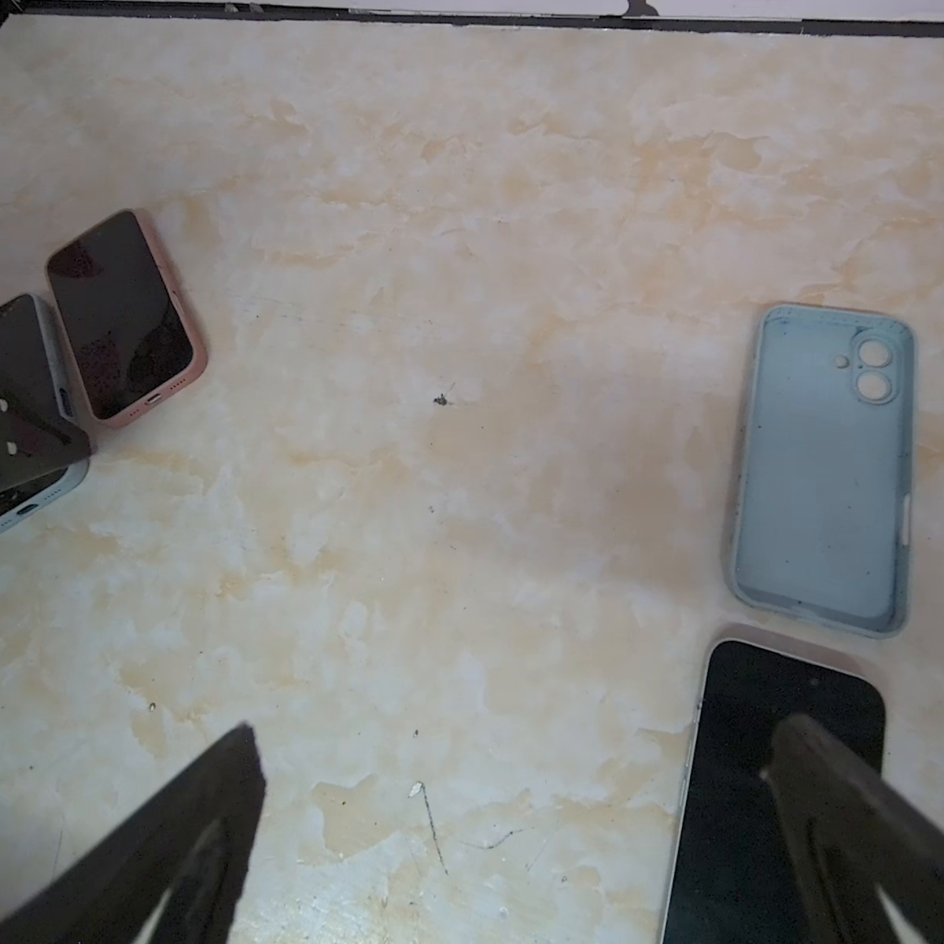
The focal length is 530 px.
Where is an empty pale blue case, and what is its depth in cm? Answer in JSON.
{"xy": [821, 473], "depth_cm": 25.9}
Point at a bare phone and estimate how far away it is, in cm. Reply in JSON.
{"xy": [739, 718], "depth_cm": 22.4}
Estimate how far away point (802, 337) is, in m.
0.28
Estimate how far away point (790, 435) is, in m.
0.27
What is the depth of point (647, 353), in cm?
29.4
